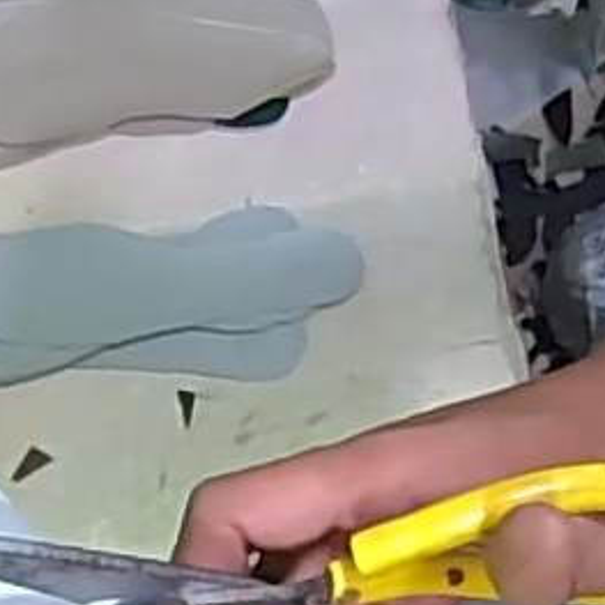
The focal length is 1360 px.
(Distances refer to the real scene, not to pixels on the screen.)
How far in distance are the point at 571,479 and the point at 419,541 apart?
0.037 metres

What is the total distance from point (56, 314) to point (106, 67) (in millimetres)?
173

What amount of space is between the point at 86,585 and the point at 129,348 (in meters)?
0.558

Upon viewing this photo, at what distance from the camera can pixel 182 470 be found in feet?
2.696

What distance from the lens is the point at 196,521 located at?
13.60 inches

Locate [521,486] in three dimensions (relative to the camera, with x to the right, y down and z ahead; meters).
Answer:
(0.050, 0.042, 0.309)

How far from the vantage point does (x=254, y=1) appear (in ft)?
3.060

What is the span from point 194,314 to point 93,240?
88 millimetres

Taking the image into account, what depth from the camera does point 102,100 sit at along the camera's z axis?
913mm

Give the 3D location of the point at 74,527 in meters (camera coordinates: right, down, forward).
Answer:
(-0.131, 0.130, 0.812)

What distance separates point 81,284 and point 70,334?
0.037m

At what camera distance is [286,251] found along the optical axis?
87.5 cm

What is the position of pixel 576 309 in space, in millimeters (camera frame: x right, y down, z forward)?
(294, 7, 1448)

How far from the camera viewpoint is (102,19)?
922 millimetres

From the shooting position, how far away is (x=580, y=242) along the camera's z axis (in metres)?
1.435

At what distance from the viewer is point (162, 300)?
865mm

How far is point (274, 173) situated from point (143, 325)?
0.438ft

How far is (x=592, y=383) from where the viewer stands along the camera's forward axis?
36.4 cm
